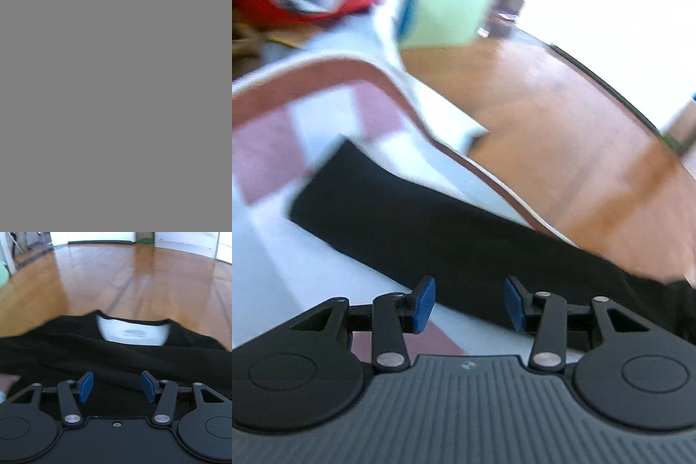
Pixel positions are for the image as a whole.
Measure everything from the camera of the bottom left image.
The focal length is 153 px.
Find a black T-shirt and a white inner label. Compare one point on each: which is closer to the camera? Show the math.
Black T-shirt: at (82, 354), depth: about 28.8 cm
White inner label: at (135, 333), depth: about 32.6 cm
Depths: 28.8 < 32.6
Closer to the camera: black T-shirt
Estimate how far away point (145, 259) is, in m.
0.665
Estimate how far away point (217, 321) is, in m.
0.334
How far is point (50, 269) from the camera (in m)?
0.701
